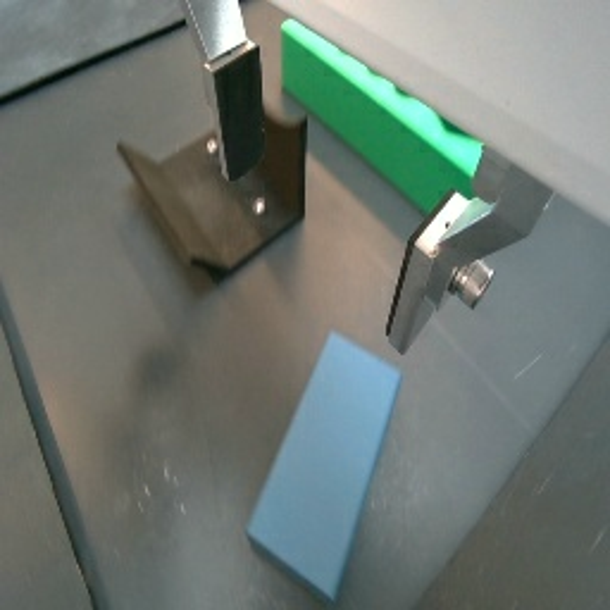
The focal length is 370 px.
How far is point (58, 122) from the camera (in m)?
0.37
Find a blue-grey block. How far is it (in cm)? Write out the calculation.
Location: (306, 515)
Endpoints: (278, 450), (370, 477)
Apparent span = sqrt((370 - 278)^2 + (477 - 450)^2) = 96 px
Actual span ≈ 5.0 cm
Distance from the camera = focal length * actual span / apparent span = 370 * 5.0 / 96 = 19.3 cm
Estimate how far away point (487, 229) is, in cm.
9.1
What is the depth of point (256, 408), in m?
0.24
